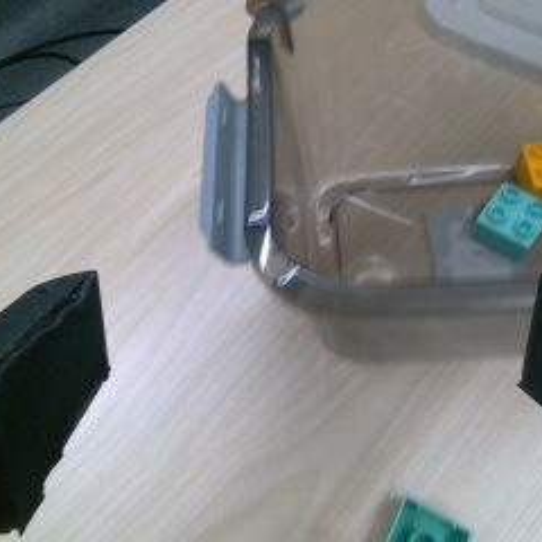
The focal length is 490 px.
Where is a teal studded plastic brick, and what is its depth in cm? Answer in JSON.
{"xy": [516, 215], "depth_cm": 27.6}
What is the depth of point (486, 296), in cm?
14.9
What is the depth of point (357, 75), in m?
0.37
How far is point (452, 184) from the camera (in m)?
0.32
